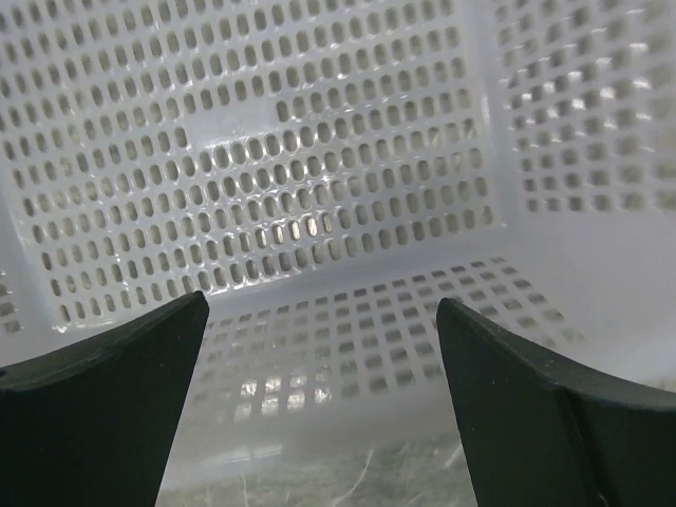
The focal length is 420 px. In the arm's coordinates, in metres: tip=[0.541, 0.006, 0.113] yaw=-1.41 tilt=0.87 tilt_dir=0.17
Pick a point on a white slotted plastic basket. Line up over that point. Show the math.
White slotted plastic basket: pixel (334, 166)
Spot straight below the gripper: (330, 285)
Offset right in the picture ≈ 0.001 m
Offset up in the picture ≈ 0.068 m
Picture right, in the arm's axes = (cos(yaw), sin(yaw)) = (cos(-1.41), sin(-1.41)) = (0.160, -0.987)
Picture up, in the arm's axes = (-sin(yaw), cos(yaw)) = (0.987, 0.160)
Move = offset right · picture right + offset up · picture up = 0.001 · (0.160, -0.987) + 0.068 · (0.987, 0.160) = (0.067, 0.010) m
New position = tip + move = (0.541, 0.006) + (0.067, 0.010) = (0.608, 0.016) m
Length of the move = √(0.067² + 0.010²) = 0.068 m
Lined up to begin with (within 0.02 m)? 0.068 ≥ 0.02, so no
